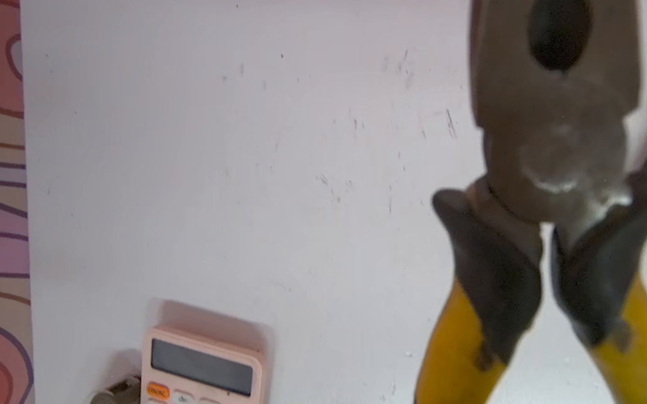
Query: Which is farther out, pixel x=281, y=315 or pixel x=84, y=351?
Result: pixel x=84, y=351
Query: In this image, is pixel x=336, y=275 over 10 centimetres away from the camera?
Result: yes
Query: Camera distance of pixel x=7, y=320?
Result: 38.6 centimetres
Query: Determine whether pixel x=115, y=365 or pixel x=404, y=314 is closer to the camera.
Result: pixel x=404, y=314
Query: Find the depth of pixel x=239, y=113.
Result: 29.7 centimetres
